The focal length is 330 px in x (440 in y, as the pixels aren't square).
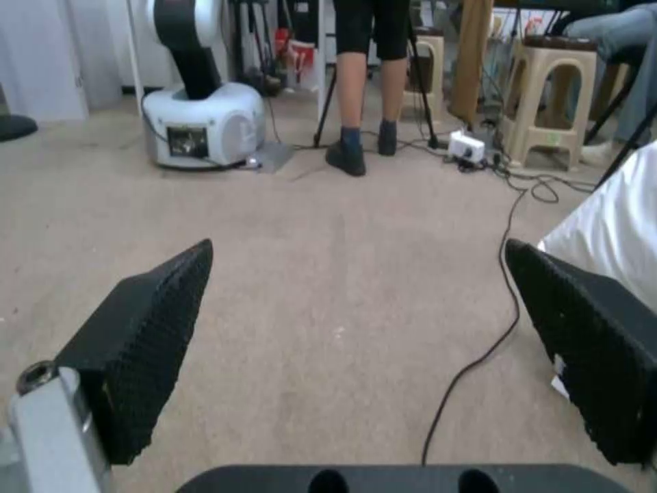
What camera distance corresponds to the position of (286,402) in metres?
0.64

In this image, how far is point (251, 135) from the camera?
1.51 metres

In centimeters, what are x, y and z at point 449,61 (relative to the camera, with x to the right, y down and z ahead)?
(94.8, -108.6, 258.5)

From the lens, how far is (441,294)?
898 mm

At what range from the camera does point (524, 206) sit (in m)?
1.30

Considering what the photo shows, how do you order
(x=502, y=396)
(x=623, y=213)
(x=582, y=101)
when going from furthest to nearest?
(x=582, y=101) > (x=502, y=396) > (x=623, y=213)

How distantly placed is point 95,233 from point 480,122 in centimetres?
219.2

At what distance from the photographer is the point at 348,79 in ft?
4.77

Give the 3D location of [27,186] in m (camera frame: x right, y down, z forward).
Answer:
(-1.189, -0.179, 1.307)

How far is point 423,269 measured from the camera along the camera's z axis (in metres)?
0.97

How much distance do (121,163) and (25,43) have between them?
0.90 meters

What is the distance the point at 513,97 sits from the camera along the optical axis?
1703 millimetres

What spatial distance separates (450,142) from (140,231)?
1.38m

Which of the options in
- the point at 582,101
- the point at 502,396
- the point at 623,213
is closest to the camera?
the point at 623,213

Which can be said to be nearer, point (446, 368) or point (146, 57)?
point (446, 368)

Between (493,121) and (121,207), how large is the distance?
214.9 centimetres

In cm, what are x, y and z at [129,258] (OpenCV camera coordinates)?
(-58.4, 2.5, 97.2)

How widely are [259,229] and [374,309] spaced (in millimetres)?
465

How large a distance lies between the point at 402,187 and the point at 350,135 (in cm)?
30.0

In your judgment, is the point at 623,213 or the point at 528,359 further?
the point at 528,359

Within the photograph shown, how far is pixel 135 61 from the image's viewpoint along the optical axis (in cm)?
201.8

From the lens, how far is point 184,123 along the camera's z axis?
138.9 centimetres

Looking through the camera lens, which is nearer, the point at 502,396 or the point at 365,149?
the point at 502,396
